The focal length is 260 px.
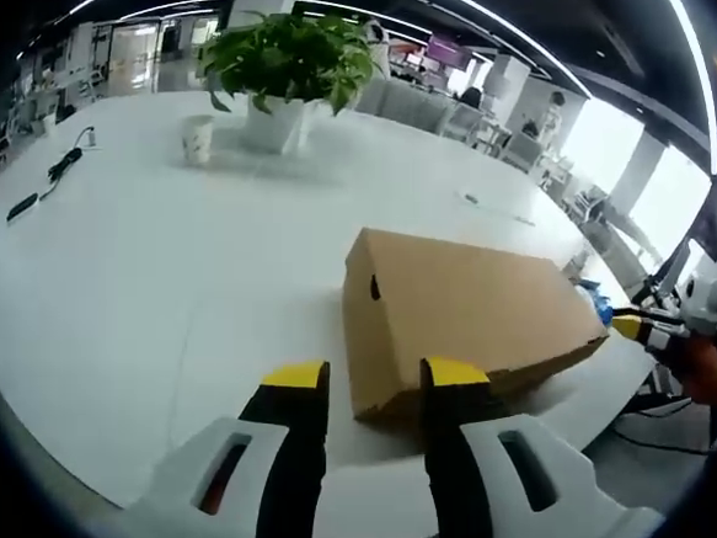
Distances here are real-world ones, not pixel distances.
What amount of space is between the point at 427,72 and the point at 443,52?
377 mm

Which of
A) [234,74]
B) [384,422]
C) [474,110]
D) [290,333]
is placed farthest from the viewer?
[474,110]

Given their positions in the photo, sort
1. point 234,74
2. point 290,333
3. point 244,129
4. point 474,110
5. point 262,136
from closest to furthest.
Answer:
point 290,333
point 234,74
point 262,136
point 244,129
point 474,110

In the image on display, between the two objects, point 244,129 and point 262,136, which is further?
point 244,129

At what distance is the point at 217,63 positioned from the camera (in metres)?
0.28

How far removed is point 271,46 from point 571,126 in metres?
5.66

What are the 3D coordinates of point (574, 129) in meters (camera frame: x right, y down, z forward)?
(4.141, -2.560, 3.128)

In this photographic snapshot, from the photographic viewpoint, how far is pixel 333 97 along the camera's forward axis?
13.66 inches

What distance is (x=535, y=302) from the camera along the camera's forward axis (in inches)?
8.80

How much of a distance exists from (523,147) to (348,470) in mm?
3382

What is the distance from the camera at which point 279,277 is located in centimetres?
28.7

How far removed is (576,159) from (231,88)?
5.30 metres

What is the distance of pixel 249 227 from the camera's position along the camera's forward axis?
0.33 m

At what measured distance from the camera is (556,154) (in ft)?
11.64

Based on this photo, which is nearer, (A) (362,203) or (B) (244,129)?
(A) (362,203)

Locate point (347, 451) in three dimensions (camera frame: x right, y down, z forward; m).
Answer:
(-0.011, 0.155, 0.181)

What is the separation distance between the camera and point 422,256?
0.23 m

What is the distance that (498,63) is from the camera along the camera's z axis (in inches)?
156.58

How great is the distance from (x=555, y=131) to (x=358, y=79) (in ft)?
12.05

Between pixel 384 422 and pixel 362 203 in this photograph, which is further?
pixel 362 203

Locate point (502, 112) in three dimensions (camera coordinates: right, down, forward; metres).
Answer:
(3.028, -3.236, 4.141)

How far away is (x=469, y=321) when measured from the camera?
18.3 cm

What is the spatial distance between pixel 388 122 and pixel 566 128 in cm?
503.9
